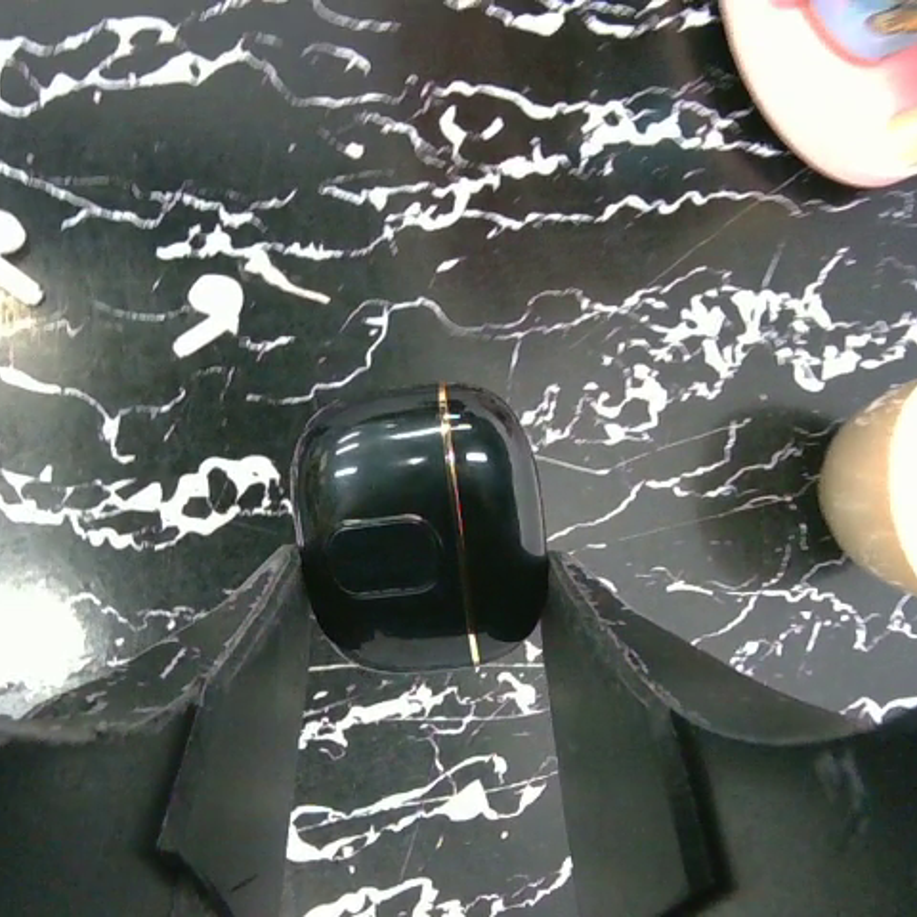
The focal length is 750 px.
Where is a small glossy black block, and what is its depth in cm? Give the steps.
Position in the image: (417, 505)
Edges: (403, 390), (436, 667)
Apparent size = sqrt((436 - 403)^2 + (667 - 390)^2) = 279 px
True size ≈ 5.1 cm
Depth = focal length * true size / apparent size = 750 * 5.1 / 279 = 13.7 cm
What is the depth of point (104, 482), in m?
0.257
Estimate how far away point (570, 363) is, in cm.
33.9
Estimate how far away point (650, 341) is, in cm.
35.9
